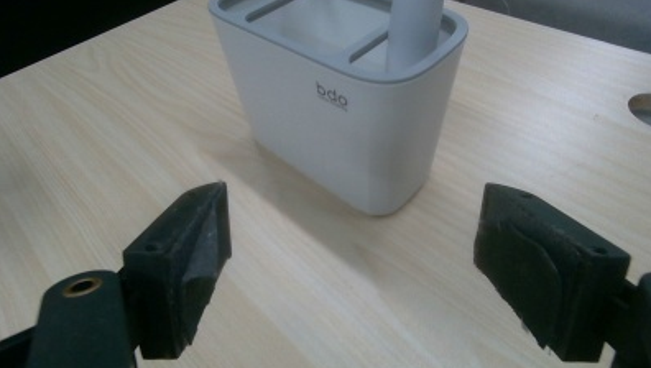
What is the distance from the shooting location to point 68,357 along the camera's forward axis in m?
0.05

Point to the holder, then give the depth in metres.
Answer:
[342, 105], 0.175 metres

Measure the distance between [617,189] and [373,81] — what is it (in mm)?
206

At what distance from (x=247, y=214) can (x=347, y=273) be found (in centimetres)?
8.3

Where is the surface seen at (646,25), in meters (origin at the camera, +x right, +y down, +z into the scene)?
(1.311, -0.648, 1.463)

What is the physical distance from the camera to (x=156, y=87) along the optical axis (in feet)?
1.17

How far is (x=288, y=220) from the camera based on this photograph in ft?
0.81

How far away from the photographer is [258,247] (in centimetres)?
23.5

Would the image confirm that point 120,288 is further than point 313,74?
No

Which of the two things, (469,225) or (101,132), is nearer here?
(469,225)

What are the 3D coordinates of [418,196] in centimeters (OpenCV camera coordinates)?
(6.5, 0.9, 25.1)

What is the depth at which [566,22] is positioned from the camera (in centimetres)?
152.1

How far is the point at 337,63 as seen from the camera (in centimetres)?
16.3

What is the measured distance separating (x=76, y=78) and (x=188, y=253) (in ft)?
1.34

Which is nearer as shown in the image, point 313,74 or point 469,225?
point 313,74

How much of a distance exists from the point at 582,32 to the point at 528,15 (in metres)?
0.23

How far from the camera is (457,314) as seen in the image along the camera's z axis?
0.20 m

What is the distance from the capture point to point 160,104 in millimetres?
337
